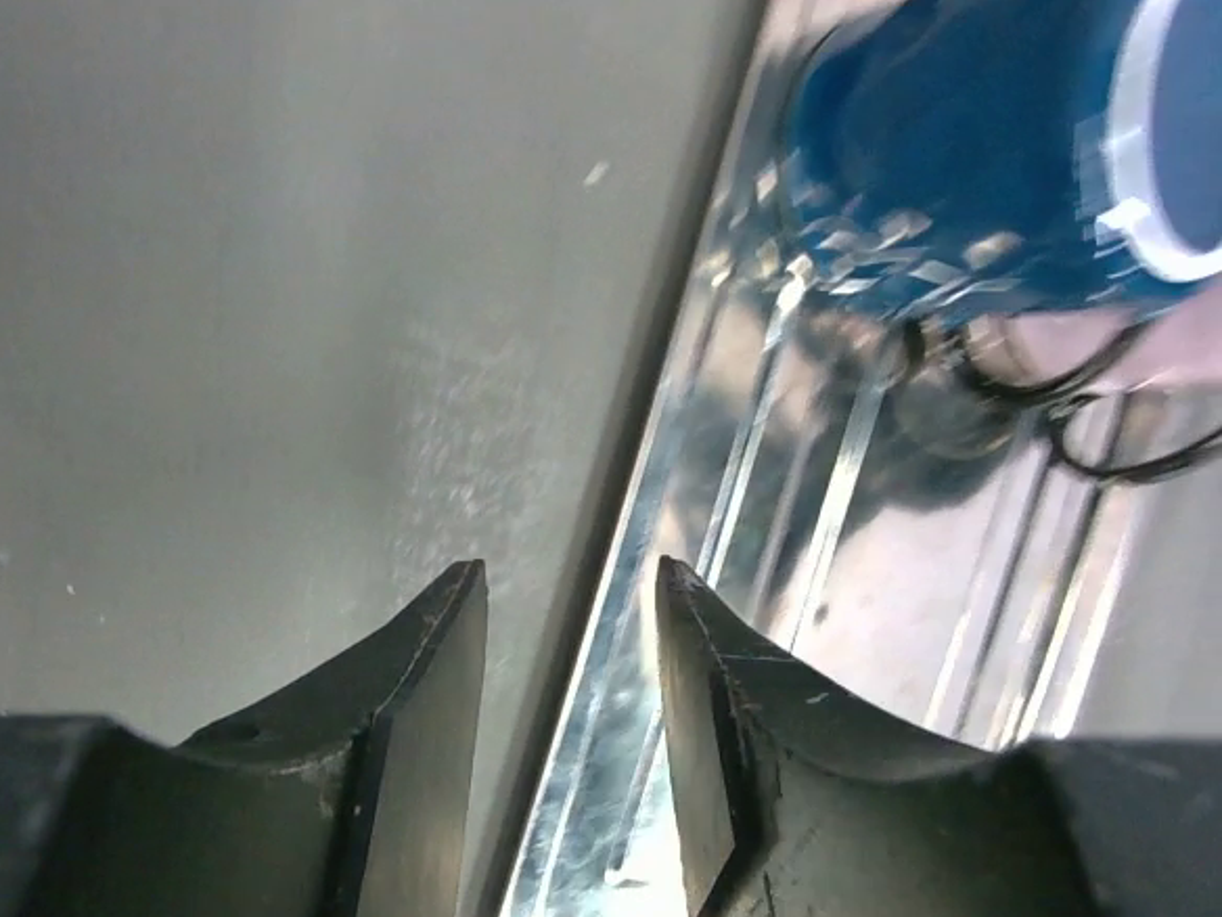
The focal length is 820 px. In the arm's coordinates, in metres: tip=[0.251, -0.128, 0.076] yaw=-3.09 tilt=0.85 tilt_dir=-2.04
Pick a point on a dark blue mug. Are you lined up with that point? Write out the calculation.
Dark blue mug: at (1001, 141)
Spot straight below the gripper: (449, 521)
Offset right in the picture: about 0.102 m
Offset up in the picture: about 0.085 m
Picture right, in the arm's axes = (cos(yaw), sin(yaw)) = (cos(-3.09), sin(-3.09)) = (-0.999, -0.052)
Picture up, in the arm's axes = (-sin(yaw), cos(yaw)) = (0.052, -0.999)
Move = offset right * picture right + offset up * picture up = 0.102 * (-0.999, -0.052) + 0.085 * (0.052, -0.999) = (-0.097, -0.090) m
New position = tip + move = (0.251, -0.128) + (-0.097, -0.090) = (0.154, -0.218) m
Length of the move = sqrt((-0.097)^2 + (-0.090)^2) = 0.132 m
Lined up (within 0.02 m)? 0.132 >= 0.02, so no
